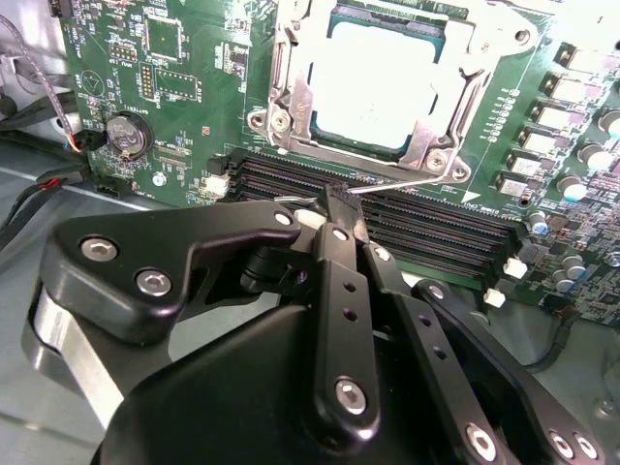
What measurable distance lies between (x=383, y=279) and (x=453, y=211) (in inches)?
3.14

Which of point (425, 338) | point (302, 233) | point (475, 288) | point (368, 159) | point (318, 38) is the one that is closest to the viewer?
point (425, 338)

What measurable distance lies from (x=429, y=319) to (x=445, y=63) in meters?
0.096

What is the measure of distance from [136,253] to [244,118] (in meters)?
0.115

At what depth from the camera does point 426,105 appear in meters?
0.150

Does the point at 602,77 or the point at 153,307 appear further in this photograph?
the point at 602,77

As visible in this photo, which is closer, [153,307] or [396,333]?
[153,307]

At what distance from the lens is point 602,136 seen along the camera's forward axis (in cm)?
14.7

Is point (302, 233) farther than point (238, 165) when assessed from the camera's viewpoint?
No

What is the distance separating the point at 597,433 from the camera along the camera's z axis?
0.507ft

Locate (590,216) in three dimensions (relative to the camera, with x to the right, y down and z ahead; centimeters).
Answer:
(12.4, -0.6, 16.7)

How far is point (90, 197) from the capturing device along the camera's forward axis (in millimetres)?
217

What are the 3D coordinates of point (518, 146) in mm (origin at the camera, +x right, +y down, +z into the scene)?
(86, -34, 156)

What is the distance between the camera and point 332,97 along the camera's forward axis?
0.510 feet

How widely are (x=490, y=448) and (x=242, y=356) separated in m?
0.046

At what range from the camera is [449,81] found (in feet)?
0.472

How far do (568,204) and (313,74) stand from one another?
0.406 feet

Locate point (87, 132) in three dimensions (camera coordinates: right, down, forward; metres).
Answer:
(-0.116, -0.051, 0.200)

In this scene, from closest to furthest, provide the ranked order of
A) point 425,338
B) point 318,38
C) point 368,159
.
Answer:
point 425,338
point 318,38
point 368,159

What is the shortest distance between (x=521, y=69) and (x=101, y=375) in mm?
161

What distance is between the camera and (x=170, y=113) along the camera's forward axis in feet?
0.608

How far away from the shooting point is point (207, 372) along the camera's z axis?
0.064m

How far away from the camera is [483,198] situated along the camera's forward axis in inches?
6.83
